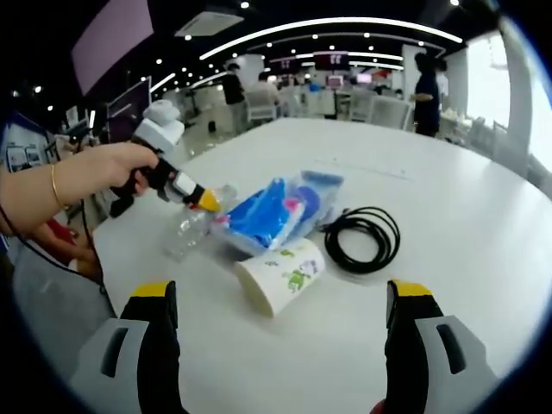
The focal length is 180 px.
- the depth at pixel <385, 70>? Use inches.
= 133.5
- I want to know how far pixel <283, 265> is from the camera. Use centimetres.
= 16.5
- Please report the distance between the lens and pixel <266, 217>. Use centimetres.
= 26.0
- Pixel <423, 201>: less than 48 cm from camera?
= Yep.
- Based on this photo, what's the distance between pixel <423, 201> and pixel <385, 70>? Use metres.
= 5.458
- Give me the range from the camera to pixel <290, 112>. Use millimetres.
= 2873
